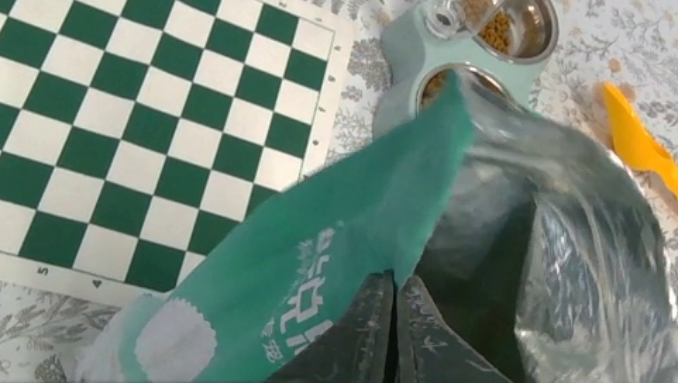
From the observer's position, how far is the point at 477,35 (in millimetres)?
610

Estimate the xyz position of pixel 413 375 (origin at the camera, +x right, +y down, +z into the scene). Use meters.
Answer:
(0.010, 0.026, 0.083)

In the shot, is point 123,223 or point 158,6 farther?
point 158,6

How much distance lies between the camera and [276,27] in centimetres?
60.0

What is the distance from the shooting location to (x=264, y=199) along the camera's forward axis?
0.53 metres

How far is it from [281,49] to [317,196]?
0.42 metres

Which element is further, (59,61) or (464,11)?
(464,11)

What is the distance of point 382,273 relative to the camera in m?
0.14

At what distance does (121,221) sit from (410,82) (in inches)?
11.04

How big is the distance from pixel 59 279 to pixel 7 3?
23.4 cm

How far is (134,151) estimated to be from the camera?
512 millimetres

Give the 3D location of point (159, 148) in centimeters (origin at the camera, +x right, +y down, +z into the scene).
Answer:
(-14.6, -3.5, 52.0)

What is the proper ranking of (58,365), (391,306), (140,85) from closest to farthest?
(391,306) < (58,365) < (140,85)

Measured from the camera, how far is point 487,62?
23.86 inches

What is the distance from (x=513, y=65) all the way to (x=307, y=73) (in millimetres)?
212

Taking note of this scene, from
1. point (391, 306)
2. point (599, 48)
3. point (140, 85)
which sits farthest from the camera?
point (599, 48)

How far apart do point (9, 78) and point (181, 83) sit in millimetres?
128

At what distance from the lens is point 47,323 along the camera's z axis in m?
0.45

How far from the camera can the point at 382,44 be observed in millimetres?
636

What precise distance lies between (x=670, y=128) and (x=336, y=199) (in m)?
0.71

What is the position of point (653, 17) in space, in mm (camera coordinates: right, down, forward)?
(444, -246, 818)

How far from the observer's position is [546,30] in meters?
0.66

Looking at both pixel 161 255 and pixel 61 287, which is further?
pixel 161 255
